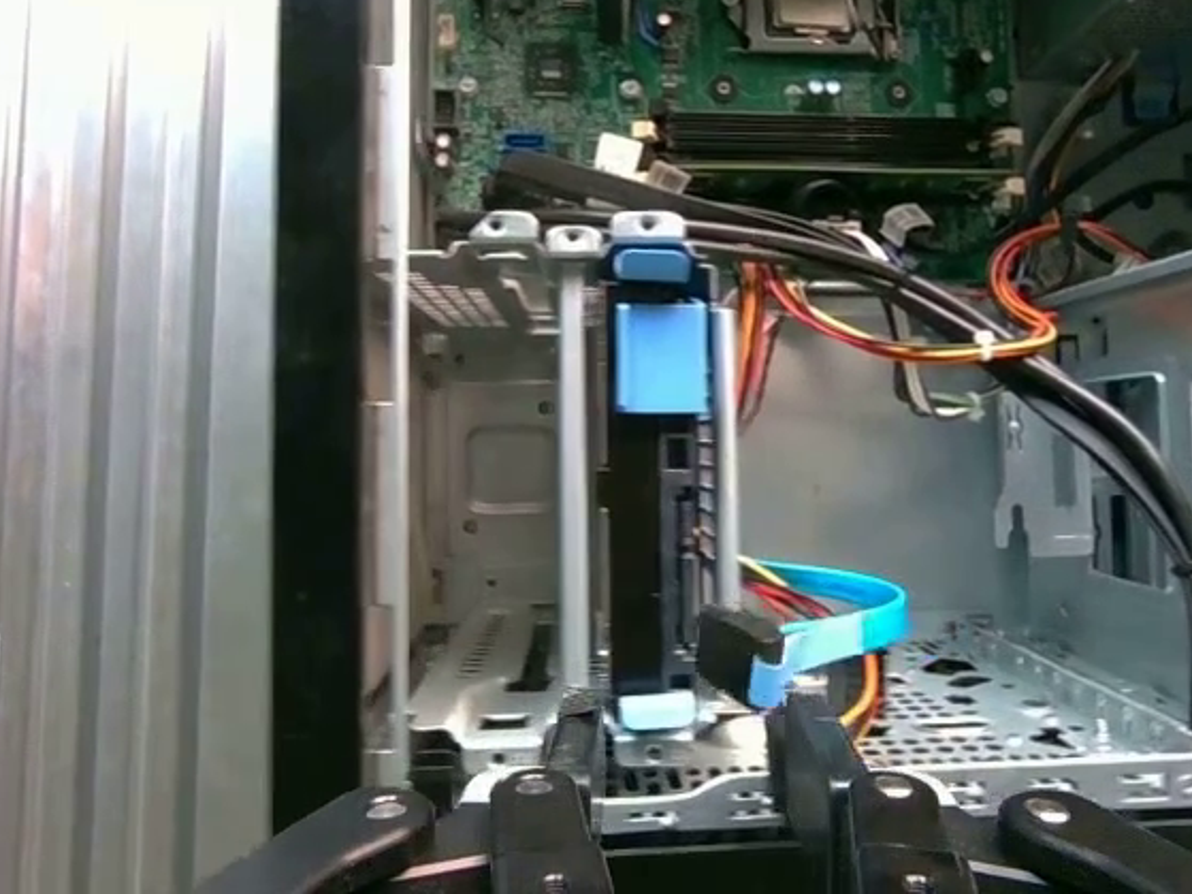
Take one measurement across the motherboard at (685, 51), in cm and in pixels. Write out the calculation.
Actual size ≈ 24.4 cm
Edges: (433, 51), (1009, 51)
Apparent size = 1009 − 433 = 576 px
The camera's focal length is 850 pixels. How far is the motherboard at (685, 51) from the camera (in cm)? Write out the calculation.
Depth = focal length × actual size / apparent size = 850 × 24.4 / 576 = 36.0 cm
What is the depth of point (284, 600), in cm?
17.4
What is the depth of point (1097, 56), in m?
0.35
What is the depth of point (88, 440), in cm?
34.1
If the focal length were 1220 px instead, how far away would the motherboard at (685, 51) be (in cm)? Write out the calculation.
Depth = focal length × actual size / apparent size = 1220 × 24.4 / 576 = 51.7 cm
